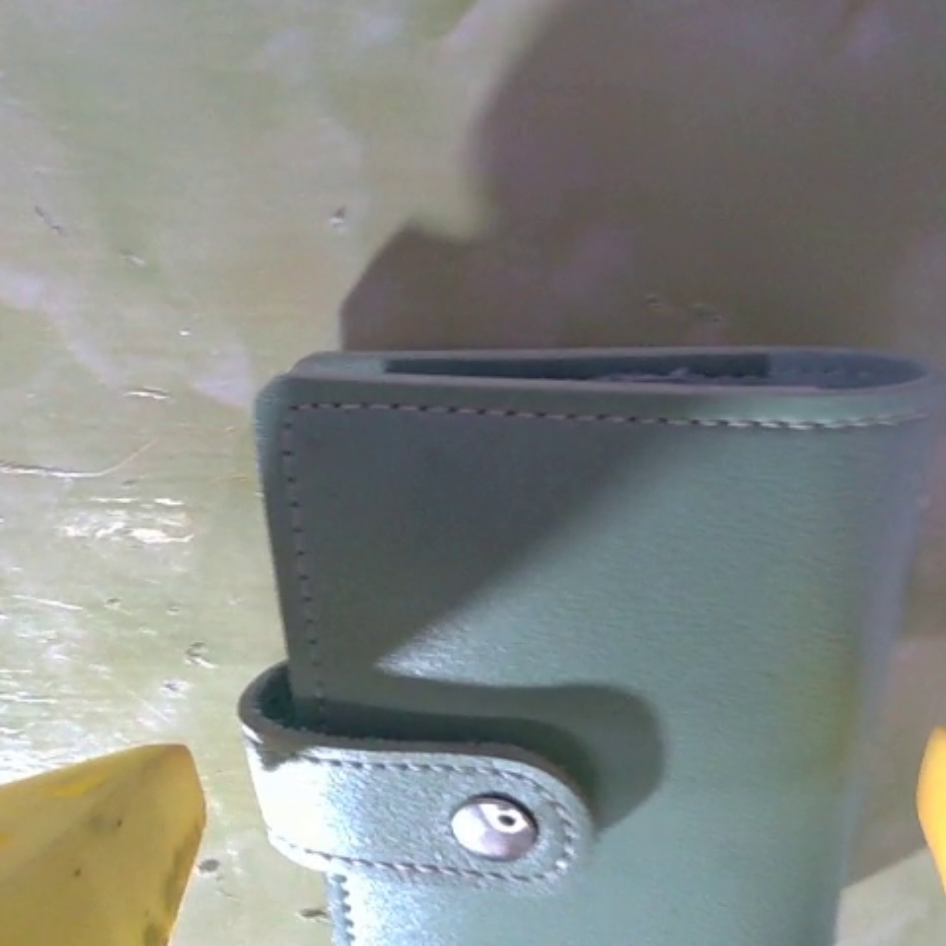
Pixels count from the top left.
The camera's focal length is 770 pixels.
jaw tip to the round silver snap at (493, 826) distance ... 18 millimetres
